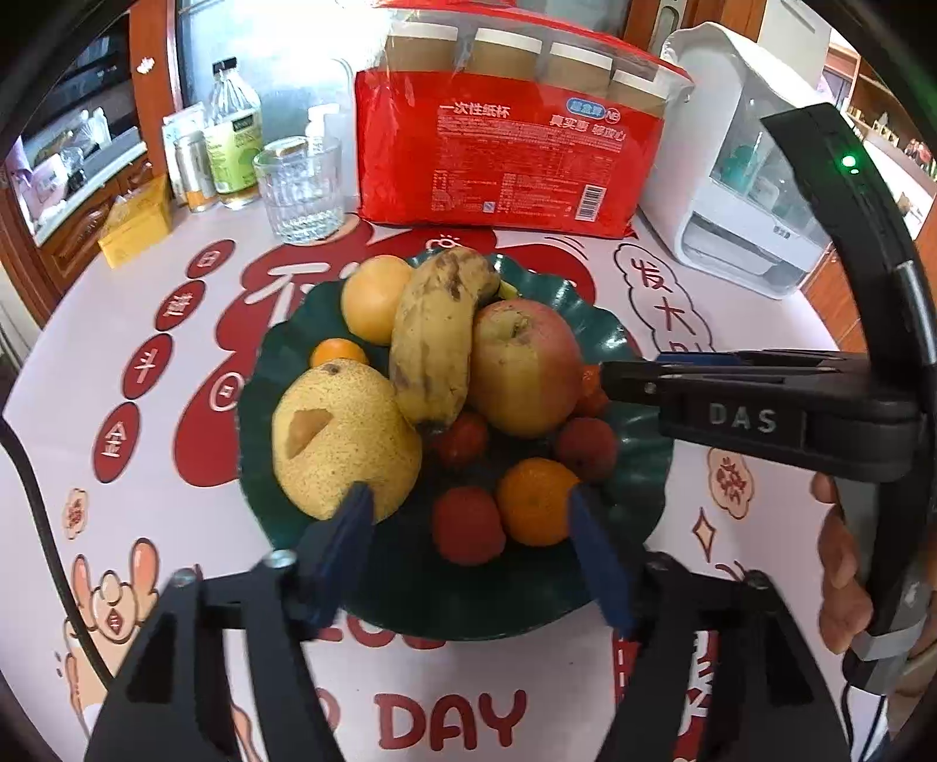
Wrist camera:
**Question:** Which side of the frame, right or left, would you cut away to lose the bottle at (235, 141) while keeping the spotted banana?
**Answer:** Left.

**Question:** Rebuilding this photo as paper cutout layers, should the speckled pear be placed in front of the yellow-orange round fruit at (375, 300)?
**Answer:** Yes.

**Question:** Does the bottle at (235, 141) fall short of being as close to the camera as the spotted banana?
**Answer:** Yes.

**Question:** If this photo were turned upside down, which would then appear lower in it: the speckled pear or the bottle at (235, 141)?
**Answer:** The bottle.

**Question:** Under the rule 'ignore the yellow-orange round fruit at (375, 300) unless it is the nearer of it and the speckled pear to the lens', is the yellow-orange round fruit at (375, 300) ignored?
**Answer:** Yes.

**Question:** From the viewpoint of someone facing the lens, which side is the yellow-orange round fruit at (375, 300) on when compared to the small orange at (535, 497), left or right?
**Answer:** Right.

